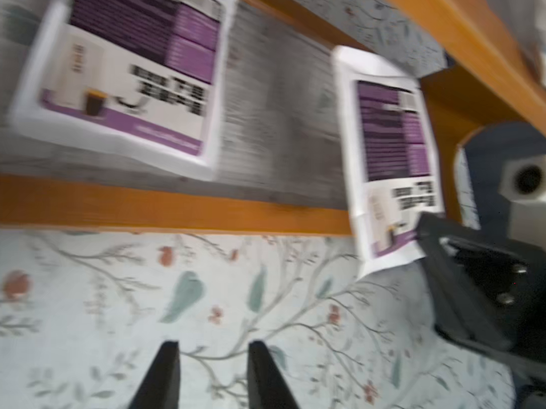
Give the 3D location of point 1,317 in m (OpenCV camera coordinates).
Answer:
(-0.118, 0.046, 0.133)

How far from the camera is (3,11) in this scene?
0.452 ft

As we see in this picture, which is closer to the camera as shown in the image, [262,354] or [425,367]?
[262,354]

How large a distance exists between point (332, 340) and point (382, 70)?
0.199m

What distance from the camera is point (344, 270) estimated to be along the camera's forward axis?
32.9 centimetres

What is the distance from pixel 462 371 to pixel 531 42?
0.429m

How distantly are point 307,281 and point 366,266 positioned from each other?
0.314 ft

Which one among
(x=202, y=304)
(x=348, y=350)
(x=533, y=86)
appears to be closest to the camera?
(x=533, y=86)

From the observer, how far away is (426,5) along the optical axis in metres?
0.085

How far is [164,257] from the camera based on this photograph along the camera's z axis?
195 mm

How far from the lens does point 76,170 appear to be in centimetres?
16.0

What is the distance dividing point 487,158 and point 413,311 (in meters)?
0.387

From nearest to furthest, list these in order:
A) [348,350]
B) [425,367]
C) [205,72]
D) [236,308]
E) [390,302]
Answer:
[205,72], [236,308], [348,350], [390,302], [425,367]

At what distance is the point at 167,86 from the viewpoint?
16.4 centimetres

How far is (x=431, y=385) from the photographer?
41.4 cm

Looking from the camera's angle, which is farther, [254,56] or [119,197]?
[254,56]

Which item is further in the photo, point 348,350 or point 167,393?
point 348,350

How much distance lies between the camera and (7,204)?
11.9 centimetres

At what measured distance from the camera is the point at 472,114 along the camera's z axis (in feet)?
1.404

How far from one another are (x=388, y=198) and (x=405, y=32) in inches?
16.23

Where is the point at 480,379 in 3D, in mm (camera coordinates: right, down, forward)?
(256, 205, 515)

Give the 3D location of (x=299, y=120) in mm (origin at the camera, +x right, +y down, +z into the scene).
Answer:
(21, -70, 305)

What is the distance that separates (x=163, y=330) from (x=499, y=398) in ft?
1.780
